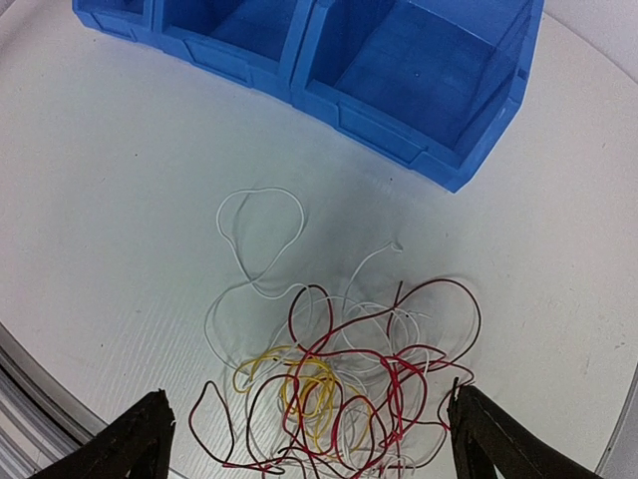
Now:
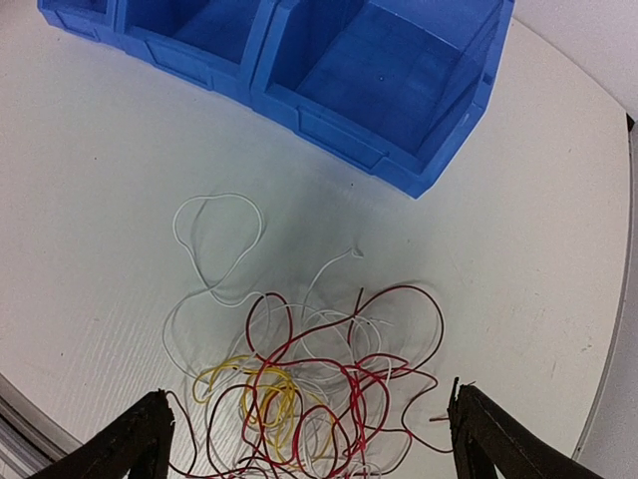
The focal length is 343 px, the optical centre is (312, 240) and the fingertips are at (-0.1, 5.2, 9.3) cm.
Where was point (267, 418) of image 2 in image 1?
[306, 409]
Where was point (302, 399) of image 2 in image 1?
[342, 390]
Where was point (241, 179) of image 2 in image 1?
[282, 173]
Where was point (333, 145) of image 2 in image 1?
[372, 140]
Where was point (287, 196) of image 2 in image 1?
[328, 190]
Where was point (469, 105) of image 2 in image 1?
[505, 100]
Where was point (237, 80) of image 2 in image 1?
[277, 77]
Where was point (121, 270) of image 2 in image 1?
[163, 263]
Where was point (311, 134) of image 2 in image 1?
[351, 129]
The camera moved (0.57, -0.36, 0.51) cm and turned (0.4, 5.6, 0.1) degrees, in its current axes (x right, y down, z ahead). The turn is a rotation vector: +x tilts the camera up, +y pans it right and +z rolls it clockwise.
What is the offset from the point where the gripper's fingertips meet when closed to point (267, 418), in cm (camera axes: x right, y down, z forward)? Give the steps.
In image 1: (306, 409)
Lens distortion: too large to triangulate
Depth ≈ 23.8 cm
Right of the camera ≈ -3.4 cm
Down from the camera ≈ 13.6 cm
From the fingertips = (right, down, depth) - fingertips = (-3.4, 13.6, 23.8) - (-0.1, 5.2, 9.3) = (-3.3, 8.4, 14.5) cm
Would the fingertips close on that exact spot? no
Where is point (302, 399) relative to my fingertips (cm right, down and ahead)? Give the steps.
In image 1: (342, 390)
Lens distortion: small
Without the rotation = (342, 390) rotated by (-0.4, -5.6, -0.1) degrees = (309, 392)
Disparity in x = 309 - 302 = 7 px, too small to triangulate
Depth ≈ 24.5 cm
Right of the camera ≈ -0.7 cm
Down from the camera ≈ 12.3 cm
From the fingertips = (right, down, depth) - fingertips = (-0.7, 12.3, 24.5) - (-0.1, 5.2, 9.3) = (-0.6, 7.1, 15.2) cm
Would the fingertips close on that exact spot? no
